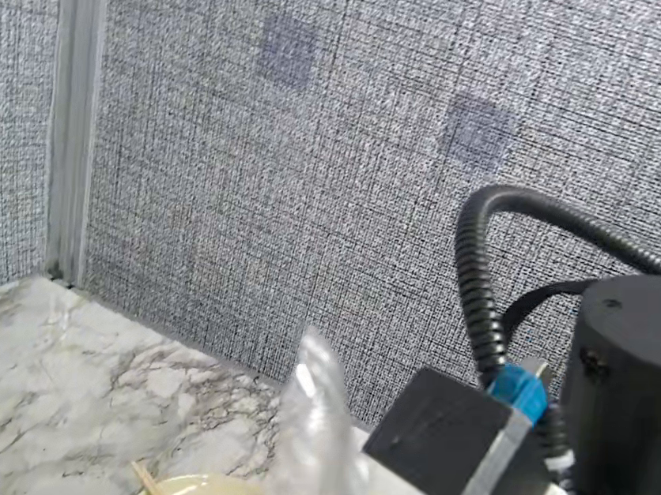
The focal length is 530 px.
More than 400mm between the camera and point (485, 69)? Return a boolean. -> true
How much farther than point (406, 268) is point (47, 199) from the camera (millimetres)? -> 104mm
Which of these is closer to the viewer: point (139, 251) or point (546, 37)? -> point (546, 37)
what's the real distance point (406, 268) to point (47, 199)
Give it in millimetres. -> 491mm
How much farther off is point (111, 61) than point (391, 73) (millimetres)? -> 99mm
